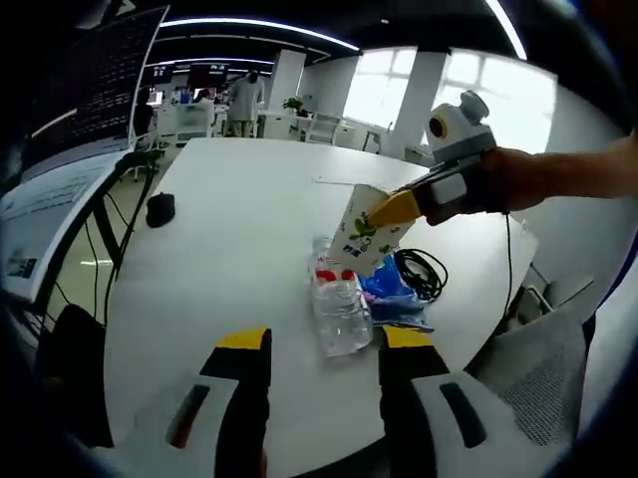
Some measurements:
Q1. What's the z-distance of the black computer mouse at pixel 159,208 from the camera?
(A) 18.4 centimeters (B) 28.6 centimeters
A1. B

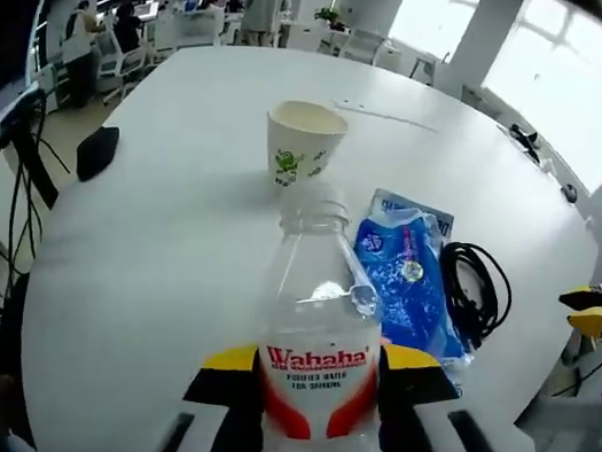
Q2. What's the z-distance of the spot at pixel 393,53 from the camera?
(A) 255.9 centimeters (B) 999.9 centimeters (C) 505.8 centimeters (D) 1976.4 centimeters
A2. A

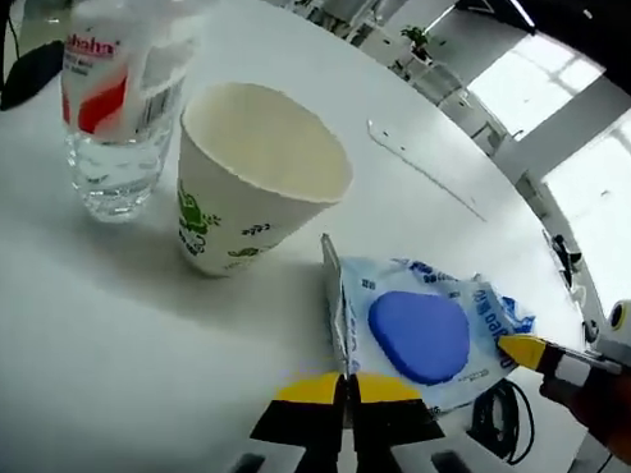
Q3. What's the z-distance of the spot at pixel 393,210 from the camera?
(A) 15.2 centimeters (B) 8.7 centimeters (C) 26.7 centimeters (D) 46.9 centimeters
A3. C

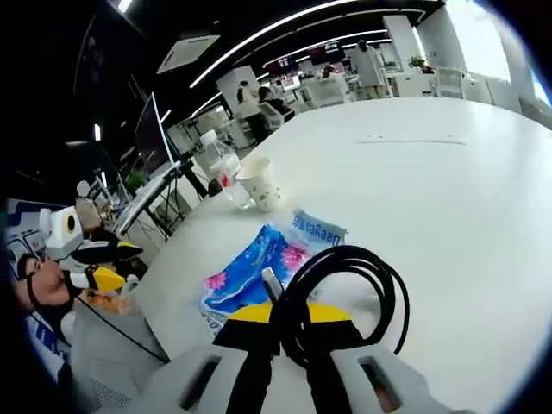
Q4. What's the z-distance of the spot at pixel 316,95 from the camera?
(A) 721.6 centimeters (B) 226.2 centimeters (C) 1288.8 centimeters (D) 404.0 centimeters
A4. B

